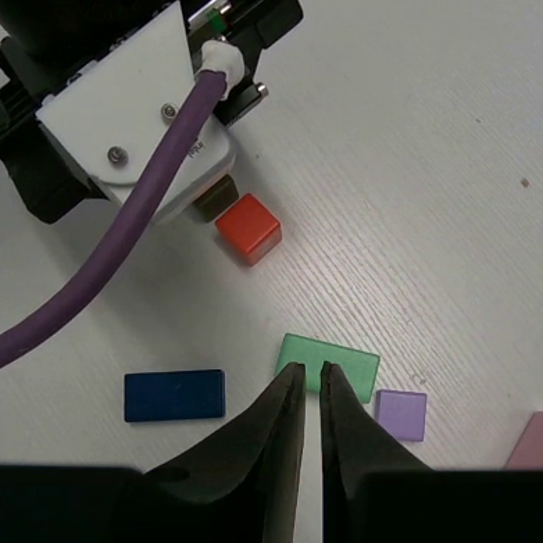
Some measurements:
Which direction should the green brick at x=358, y=364 be nudged, right or left, to bring it sideways toward the red block at x=247, y=225 in the picture?
=> Left
Is this statement true or false: the green brick at x=358, y=364 is not to the left of the red block at x=247, y=225?
=> True
If a horizontal line sweeps down the photo from its top edge, which would it touch first, the green brick at x=358, y=364 or the red block at x=247, y=225?
=> The red block
